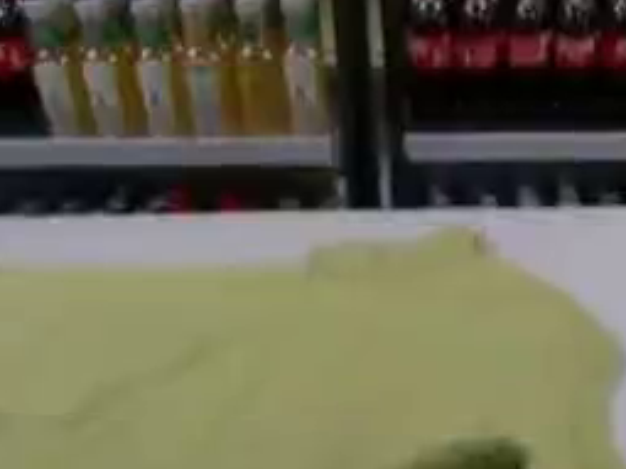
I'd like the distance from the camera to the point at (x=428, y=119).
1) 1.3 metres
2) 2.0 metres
1) 1.3 metres
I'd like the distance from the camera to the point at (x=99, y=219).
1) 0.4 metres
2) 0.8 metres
2) 0.8 metres
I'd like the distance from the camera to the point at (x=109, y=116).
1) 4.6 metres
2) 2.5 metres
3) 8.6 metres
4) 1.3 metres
4) 1.3 metres
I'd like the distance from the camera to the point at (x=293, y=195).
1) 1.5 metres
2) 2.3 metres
1) 1.5 metres
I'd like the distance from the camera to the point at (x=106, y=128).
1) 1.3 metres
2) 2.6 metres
1) 1.3 metres
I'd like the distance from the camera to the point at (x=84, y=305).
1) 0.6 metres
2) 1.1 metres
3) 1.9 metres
1) 0.6 metres
